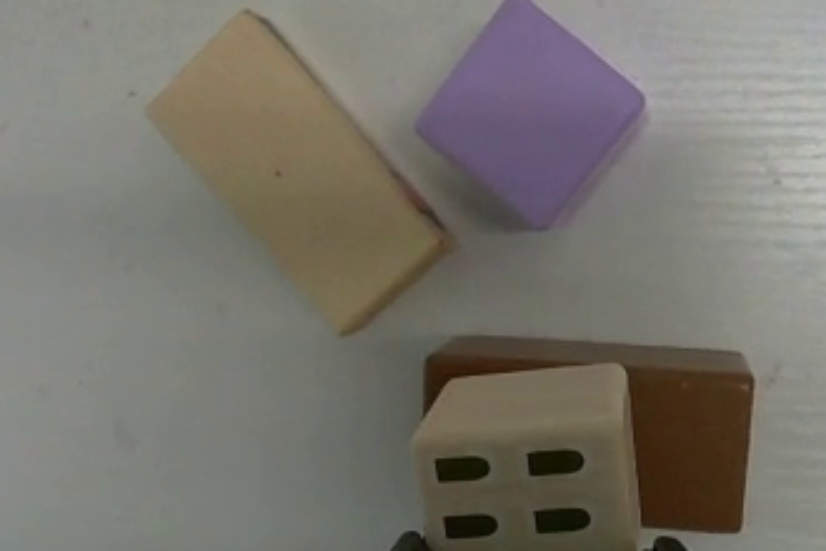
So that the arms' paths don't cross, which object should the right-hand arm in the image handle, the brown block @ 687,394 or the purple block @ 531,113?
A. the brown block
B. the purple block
A
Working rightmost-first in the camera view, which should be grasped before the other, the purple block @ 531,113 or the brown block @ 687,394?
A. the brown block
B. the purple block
A
